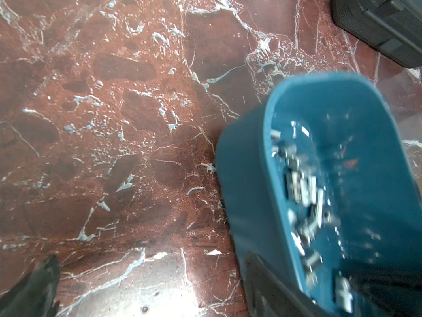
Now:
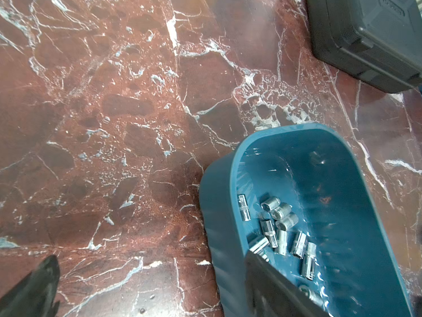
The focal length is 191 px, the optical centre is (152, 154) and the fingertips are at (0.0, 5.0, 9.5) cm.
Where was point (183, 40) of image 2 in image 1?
out of view
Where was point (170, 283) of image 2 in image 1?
[177, 277]
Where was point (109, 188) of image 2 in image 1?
[103, 168]
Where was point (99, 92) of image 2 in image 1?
[89, 50]
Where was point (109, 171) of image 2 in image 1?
[103, 147]
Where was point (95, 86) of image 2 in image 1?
[83, 42]
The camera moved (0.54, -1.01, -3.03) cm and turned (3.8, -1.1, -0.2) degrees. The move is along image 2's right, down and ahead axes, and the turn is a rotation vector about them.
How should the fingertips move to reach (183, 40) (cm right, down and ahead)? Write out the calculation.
Same point in image 1: out of view, so can't triangulate
Depth: about 23.8 cm
Right of the camera: about 3.8 cm
Down from the camera: about -13.3 cm
From the fingertips = (right, down, depth) - fingertips = (3.8, -13.3, 23.8) - (0.0, 5.0, 9.5) = (3.8, -18.3, 14.3) cm
Between the fingers? no
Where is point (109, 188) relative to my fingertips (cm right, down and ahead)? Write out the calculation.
Same point in image 1: (103, 168)
Lens distortion: small
With the camera's turn undone = (103, 168) rotated by (-3.8, 1.1, 0.2) degrees = (106, 181)
Disparity in y = 181 - 188 = -7 px, too small to triangulate
Depth: about 17.1 cm
Right of the camera: about -3.9 cm
Down from the camera: about 2.9 cm
From the fingertips = (right, down, depth) - fingertips = (-3.9, 2.9, 17.1) - (0.0, 5.0, 9.5) = (-3.9, -2.1, 7.6) cm
Between the fingers? no
